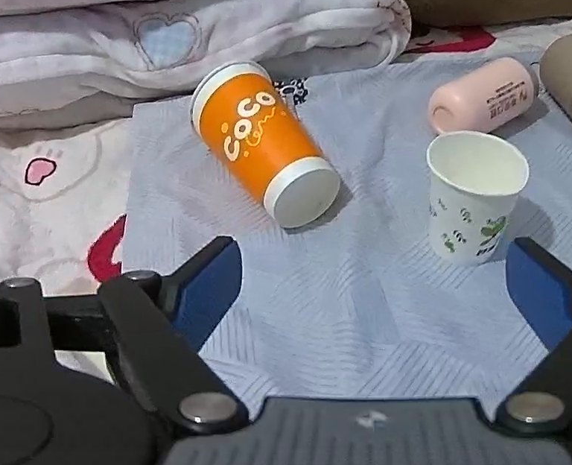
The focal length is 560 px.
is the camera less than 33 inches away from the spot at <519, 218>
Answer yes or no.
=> Yes
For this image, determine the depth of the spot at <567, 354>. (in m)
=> 0.07 meters or so.
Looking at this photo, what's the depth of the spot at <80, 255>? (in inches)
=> Looks like 18 inches.
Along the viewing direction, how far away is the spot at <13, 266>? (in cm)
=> It's 41 centimeters away.
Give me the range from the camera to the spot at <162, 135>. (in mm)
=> Maybe 532 millimeters.
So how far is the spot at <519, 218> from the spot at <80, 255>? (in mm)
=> Just about 367 millimeters.
